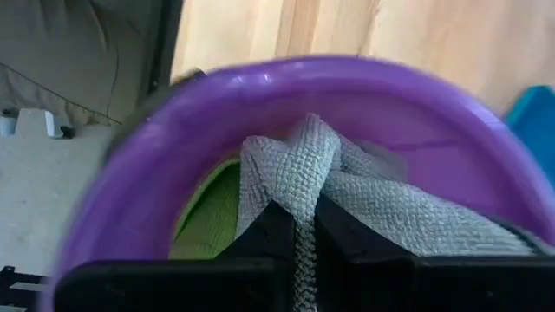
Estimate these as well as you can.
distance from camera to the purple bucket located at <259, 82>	8.8 cm
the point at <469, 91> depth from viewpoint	22.9 cm
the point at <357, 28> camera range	21.8 cm
